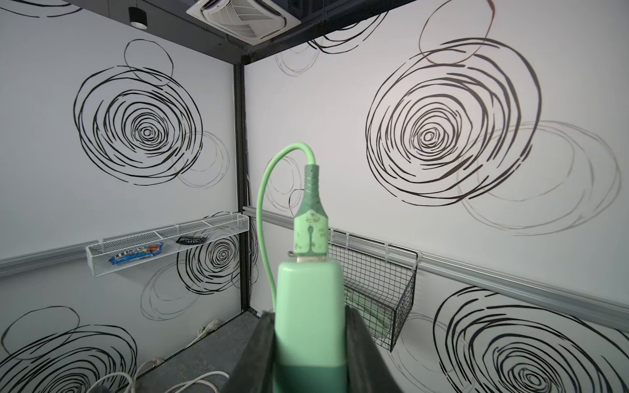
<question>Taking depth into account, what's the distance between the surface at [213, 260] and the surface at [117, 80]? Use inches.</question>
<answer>Looks like 24.4in.</answer>
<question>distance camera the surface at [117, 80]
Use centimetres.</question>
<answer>I'd say 59.3cm.</answer>
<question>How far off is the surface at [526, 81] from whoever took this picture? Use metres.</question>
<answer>That's 0.375m.</answer>
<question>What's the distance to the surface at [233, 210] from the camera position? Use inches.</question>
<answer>About 35.9in from the camera.</answer>
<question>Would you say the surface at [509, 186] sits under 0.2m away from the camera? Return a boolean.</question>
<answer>false</answer>
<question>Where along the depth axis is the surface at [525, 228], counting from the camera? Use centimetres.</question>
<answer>I'd estimate 40.2cm.</answer>
